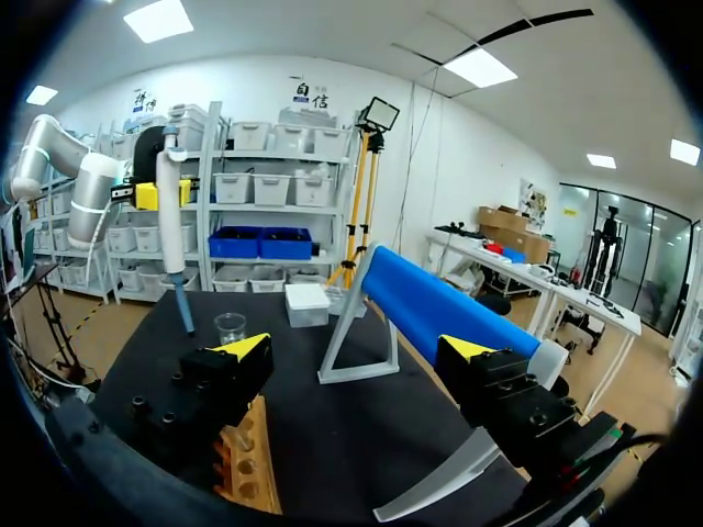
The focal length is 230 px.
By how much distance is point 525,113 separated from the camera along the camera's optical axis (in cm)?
206.7

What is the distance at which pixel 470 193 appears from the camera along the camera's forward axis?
2903 millimetres

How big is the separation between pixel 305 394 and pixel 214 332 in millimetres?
290

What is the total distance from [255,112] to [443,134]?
2.24m

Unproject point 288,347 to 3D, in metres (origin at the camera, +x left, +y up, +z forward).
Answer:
(0.153, -0.204, 0.478)

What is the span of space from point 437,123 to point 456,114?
403 millimetres

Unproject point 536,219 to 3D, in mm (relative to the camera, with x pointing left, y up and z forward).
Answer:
(-3576, 747, 3528)

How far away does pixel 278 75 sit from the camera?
5.776 ft

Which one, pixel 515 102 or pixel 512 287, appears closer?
pixel 515 102

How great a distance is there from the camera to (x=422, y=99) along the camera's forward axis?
2311mm

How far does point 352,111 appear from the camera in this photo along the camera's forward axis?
2.13 meters

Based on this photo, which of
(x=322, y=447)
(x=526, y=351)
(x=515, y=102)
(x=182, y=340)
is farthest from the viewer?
(x=515, y=102)

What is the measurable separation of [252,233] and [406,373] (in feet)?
6.48

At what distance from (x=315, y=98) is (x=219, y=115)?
1.06 meters

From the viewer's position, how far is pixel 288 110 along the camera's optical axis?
6.300 feet

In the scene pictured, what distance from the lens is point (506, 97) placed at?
187.4 centimetres

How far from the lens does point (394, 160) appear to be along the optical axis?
7.972 ft

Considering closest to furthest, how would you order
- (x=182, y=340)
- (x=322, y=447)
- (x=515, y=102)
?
(x=322, y=447)
(x=182, y=340)
(x=515, y=102)

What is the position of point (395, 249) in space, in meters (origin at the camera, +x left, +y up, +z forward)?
(-0.473, 0.083, 2.732)

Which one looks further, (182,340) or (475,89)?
(475,89)

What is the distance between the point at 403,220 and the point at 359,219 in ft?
1.90

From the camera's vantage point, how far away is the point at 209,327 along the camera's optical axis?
48.2 cm

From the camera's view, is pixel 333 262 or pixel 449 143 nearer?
pixel 333 262
